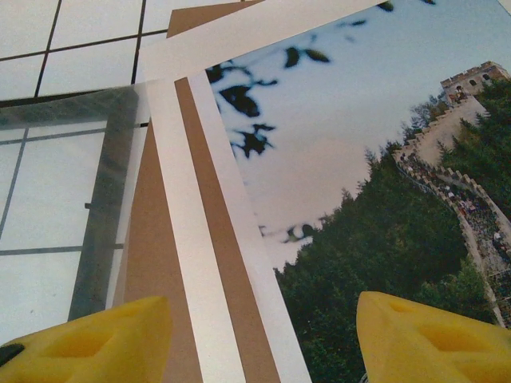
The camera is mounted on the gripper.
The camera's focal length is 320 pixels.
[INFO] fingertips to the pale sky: right: 60 mm; up: 27 mm; forward: 166 mm
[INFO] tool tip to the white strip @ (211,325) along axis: 70 mm
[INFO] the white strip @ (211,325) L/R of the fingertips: left
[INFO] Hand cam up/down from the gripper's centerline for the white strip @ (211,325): down
